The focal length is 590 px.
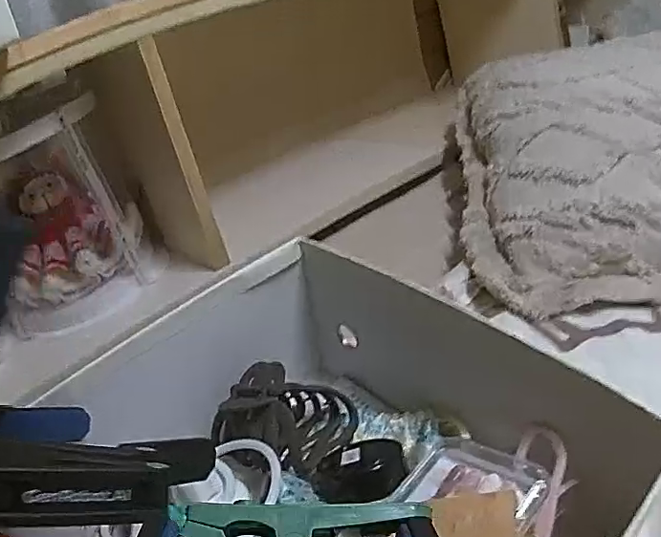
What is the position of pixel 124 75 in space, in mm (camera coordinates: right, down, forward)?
(-190, -192, 523)

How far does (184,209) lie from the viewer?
1.910 feet

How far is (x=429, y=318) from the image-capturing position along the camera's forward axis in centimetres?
32.4

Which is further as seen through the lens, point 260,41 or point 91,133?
point 260,41

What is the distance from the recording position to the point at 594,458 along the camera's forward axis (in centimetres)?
26.0

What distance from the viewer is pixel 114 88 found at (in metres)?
0.547

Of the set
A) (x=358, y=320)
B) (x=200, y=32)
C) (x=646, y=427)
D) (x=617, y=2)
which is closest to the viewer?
(x=646, y=427)

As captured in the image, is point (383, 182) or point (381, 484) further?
point (383, 182)

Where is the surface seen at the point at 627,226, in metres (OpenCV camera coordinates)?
(0.251, -0.045, 0.458)

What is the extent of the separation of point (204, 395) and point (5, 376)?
285 millimetres

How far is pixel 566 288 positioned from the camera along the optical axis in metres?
0.464

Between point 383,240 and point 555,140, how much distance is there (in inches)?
8.71

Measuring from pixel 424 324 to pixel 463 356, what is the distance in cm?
3.0

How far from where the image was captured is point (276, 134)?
889 mm

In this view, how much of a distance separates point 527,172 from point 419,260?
0.483ft

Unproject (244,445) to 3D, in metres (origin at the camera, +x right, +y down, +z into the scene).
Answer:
(-0.049, 0.101, 0.325)

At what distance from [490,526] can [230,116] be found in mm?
720

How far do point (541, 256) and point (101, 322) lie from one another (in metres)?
0.420

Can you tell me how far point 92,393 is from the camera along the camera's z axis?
30.6cm

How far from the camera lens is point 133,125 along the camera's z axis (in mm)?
567

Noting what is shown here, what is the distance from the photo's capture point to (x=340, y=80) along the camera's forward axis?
947 millimetres

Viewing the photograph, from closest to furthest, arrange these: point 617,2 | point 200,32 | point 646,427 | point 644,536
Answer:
point 646,427
point 644,536
point 200,32
point 617,2

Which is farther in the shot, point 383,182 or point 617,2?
point 617,2
